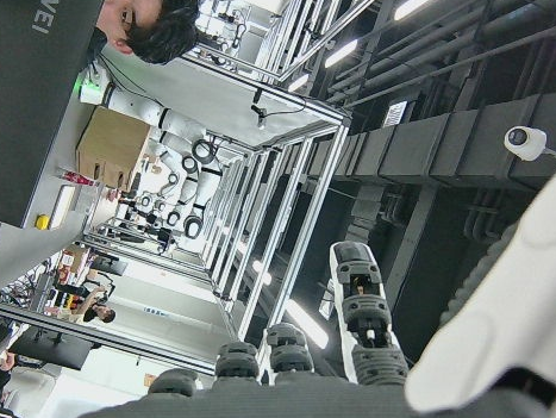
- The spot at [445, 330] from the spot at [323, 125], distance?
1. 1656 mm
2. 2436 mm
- 2.
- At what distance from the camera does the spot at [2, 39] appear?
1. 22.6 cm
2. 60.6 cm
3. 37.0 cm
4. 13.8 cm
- 2.
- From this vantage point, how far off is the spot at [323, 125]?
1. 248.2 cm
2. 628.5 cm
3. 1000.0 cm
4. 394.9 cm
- 1.
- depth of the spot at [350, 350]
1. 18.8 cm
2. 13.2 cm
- 1.
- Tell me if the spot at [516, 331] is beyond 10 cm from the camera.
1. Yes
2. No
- 2.
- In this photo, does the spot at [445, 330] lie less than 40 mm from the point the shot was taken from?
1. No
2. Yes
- 1.
